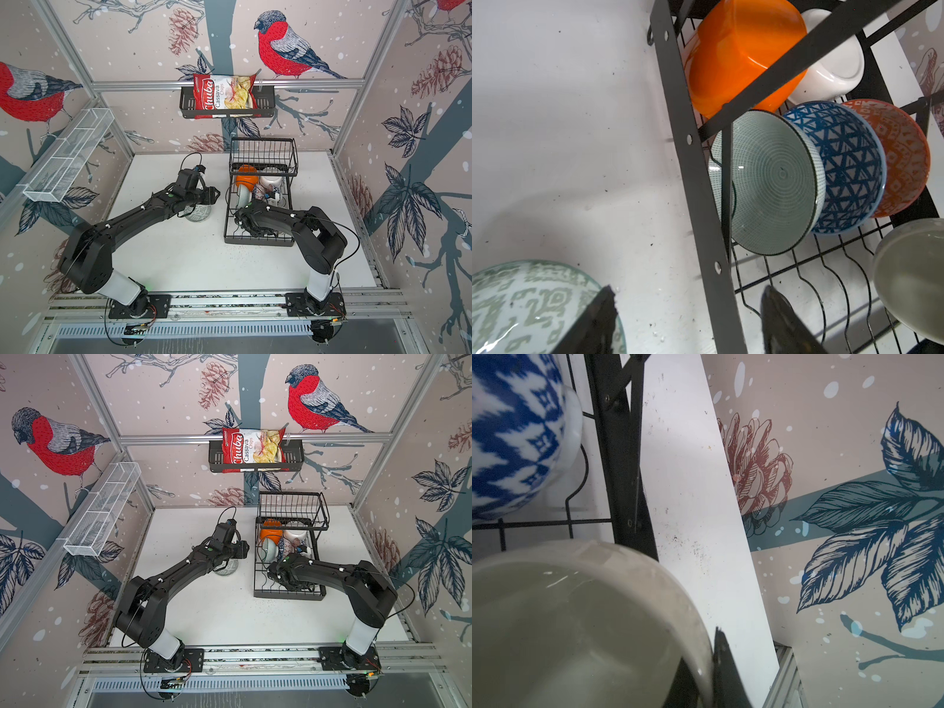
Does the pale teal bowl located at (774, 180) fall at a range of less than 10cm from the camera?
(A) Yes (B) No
(B)
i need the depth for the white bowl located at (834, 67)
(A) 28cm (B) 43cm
(A)
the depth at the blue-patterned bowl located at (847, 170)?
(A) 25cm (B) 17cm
(A)
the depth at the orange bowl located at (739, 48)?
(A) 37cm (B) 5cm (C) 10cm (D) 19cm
(D)
